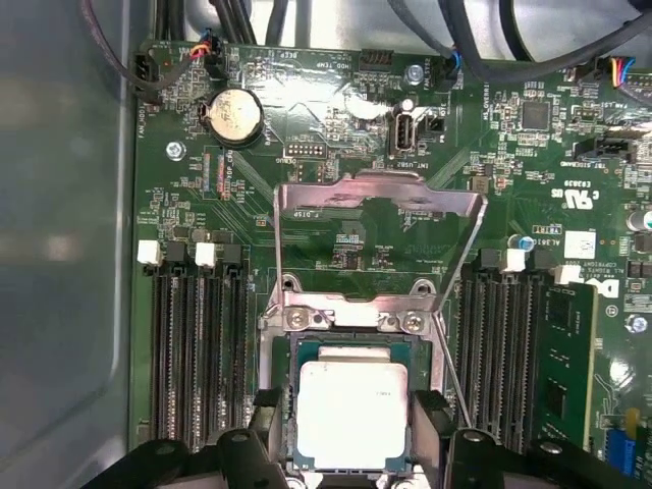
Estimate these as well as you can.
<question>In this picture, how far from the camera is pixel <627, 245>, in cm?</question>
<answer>17.1</answer>
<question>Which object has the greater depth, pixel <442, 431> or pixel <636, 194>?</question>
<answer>pixel <636, 194></answer>
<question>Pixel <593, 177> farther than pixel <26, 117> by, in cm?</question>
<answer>6.7</answer>
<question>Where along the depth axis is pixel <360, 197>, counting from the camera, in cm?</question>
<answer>16.5</answer>
